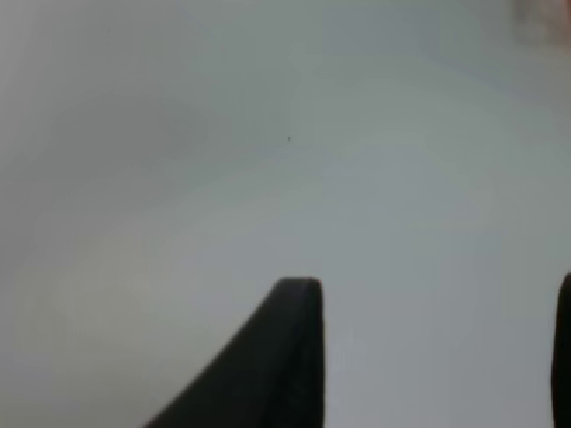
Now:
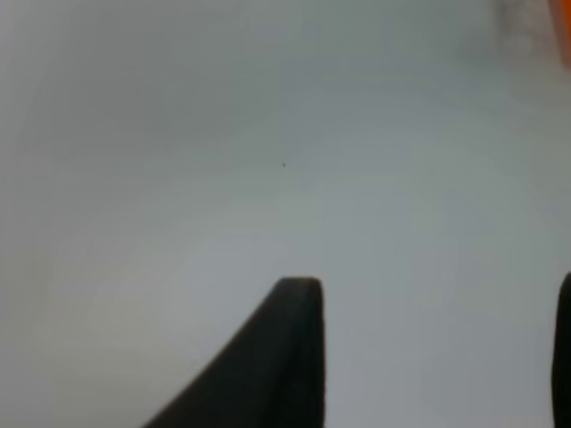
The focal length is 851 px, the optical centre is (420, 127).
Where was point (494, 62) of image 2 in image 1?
[508, 50]
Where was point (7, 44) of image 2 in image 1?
[14, 4]
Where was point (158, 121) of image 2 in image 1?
[164, 90]
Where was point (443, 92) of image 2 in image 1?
[456, 76]
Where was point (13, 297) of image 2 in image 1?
[7, 259]
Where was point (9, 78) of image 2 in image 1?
[14, 38]
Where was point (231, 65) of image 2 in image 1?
[241, 38]
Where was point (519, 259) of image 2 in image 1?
[526, 248]
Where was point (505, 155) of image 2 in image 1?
[516, 143]
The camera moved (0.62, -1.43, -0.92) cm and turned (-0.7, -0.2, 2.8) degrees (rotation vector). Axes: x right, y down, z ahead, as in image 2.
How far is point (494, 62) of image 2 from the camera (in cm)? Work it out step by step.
In image 1: (508, 50)
Lens distortion: small
Corrected for the turn = (508, 50) rotated by (0.7, 0.2, -2.8) degrees = (507, 35)
Shift in y = 35 - 62 = -27 px
Pixels from centre = 35 - 127 = -92 px
Depth = (focal length * move down - pixels from centre * move ahead) / shift = (851 * (-1.43) - (-92) * (-0.92)) / (-27) = (-1216.93 - 84.64) / (-27) = -1301.57 / (-27) = 48.2 cm
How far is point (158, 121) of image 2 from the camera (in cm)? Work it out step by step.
In image 1: (164, 90)
Lens distortion: small
Corrected for the turn = (164, 90) rotated by (0.7, 0.2, -2.8) degrees = (165, 92)
Shift in y = 92 - 121 = -29 px
Pixels from centre = 92 - 127 = -35 px
Depth = (focal length * move down - pixels from centre * move ahead) / shift = (851 * (-1.43) - (-35) * (-0.92)) / (-29) = (-1216.93 - 32.2) / (-29) = -1249.13 / (-29) = 43.1 cm
